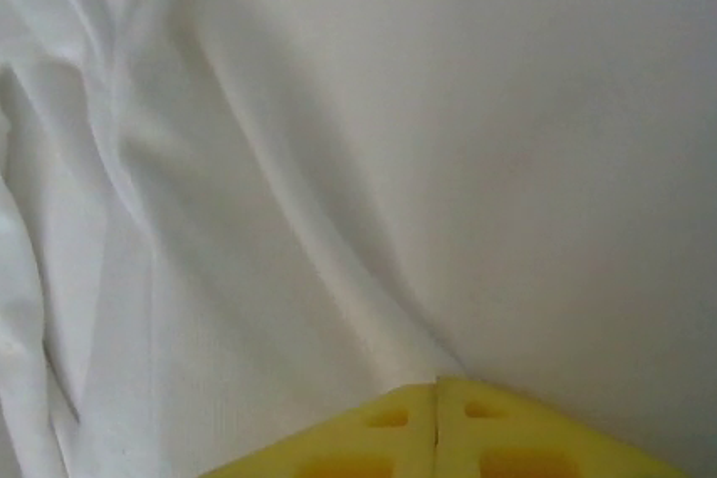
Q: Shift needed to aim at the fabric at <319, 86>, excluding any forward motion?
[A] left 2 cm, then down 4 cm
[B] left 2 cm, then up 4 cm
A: B
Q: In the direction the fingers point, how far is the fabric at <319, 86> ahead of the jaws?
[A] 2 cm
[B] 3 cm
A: B
